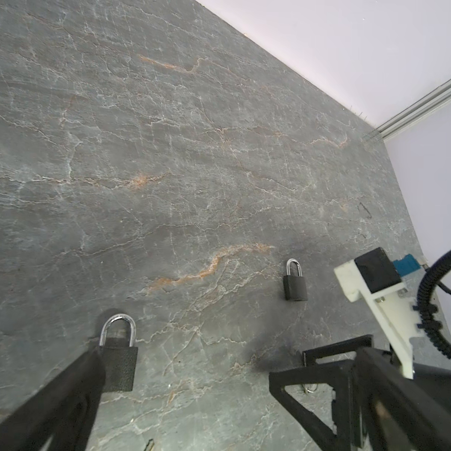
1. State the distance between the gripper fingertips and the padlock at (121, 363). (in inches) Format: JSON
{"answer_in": 5.2}
